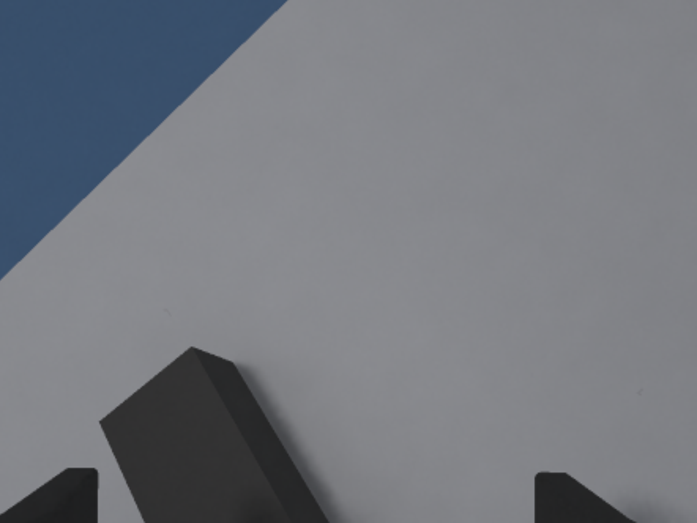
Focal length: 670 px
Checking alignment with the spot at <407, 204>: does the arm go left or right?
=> Right, judging by the image.
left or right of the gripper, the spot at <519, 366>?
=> For the spot at <519, 366>, it's right.
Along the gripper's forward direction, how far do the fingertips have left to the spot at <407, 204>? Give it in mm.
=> About 72 mm, forward only.
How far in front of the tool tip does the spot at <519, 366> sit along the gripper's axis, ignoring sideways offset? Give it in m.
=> 0.047 m forward.
